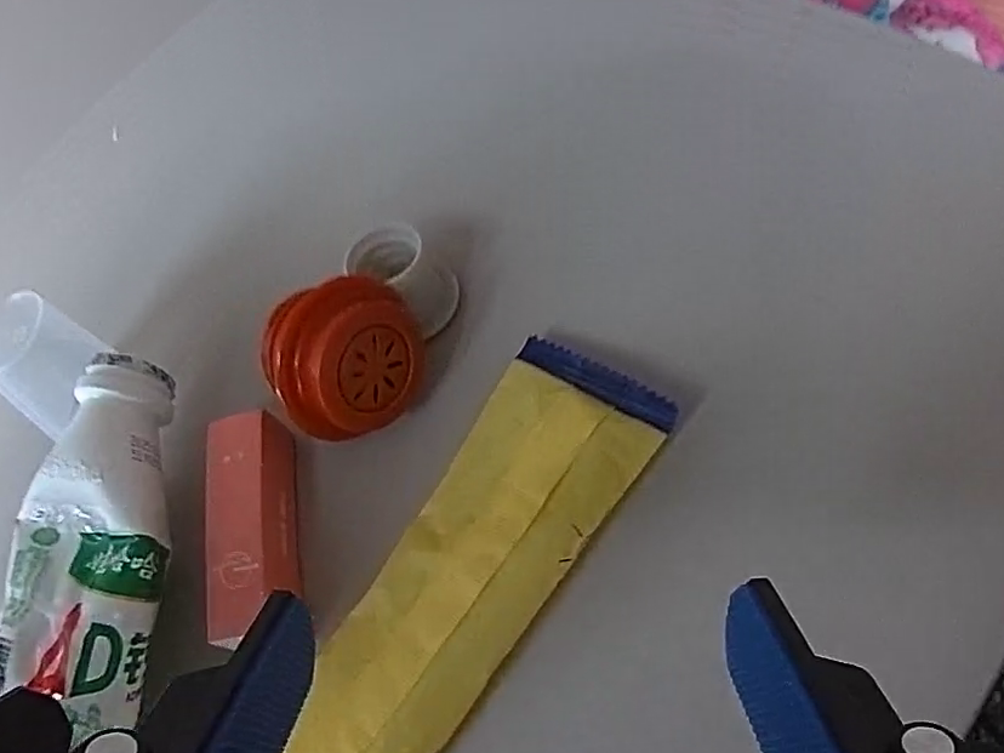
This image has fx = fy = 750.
Before I do anything, I need to know how wide the orange ribbed cap is.
A grasp on the orange ribbed cap requires a jaw opening of about 4.3cm.

Which object has the greater depth, the yellow blue-edged wrapper or the grey table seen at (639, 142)?
As for the yellow blue-edged wrapper and the grey table, the farther away is the grey table.

